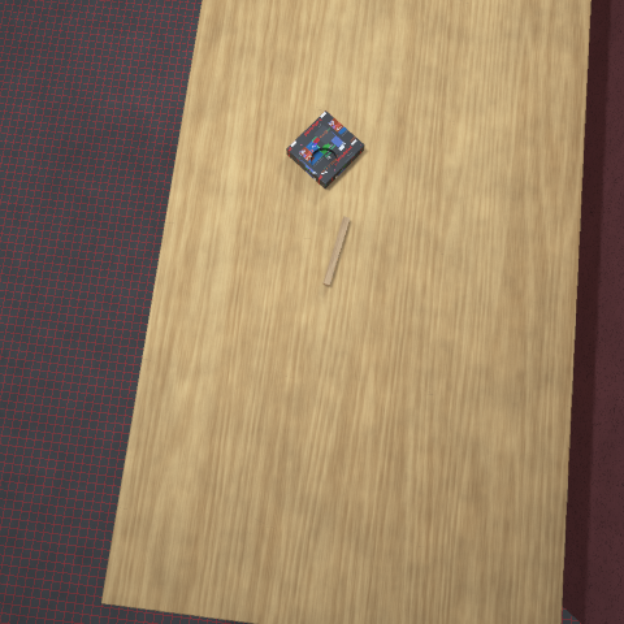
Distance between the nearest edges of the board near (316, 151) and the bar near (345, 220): 5 cm
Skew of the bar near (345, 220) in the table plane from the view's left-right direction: 73 deg
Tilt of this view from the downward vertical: 8 deg
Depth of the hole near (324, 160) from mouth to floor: 1 cm
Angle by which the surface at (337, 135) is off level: 0 deg
